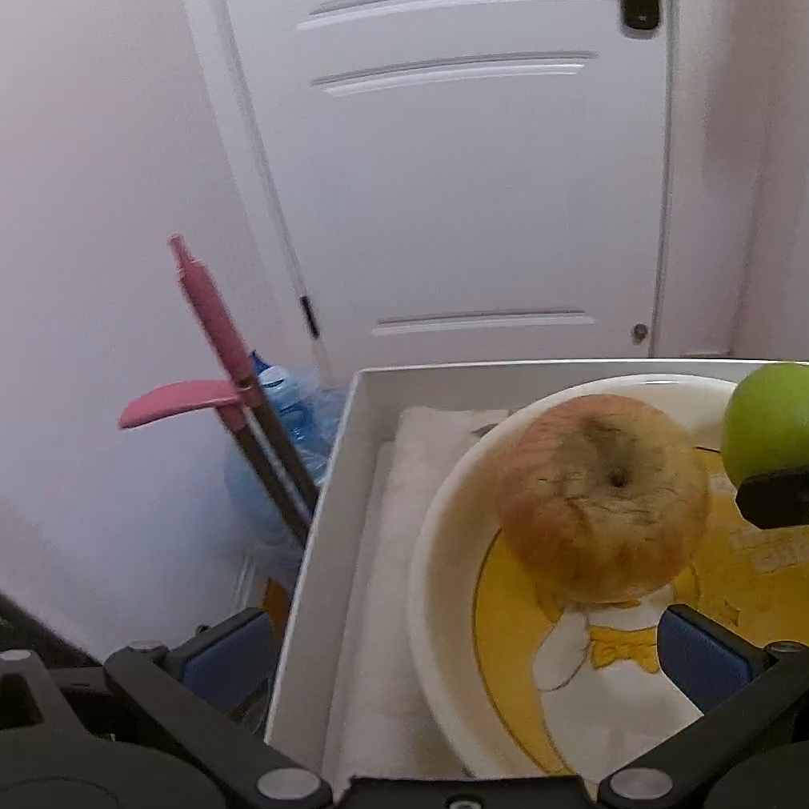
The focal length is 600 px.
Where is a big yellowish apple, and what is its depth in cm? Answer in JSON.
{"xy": [604, 487], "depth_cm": 17.6}
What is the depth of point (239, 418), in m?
0.422
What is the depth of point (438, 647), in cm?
18.1
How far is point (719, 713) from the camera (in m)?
0.073
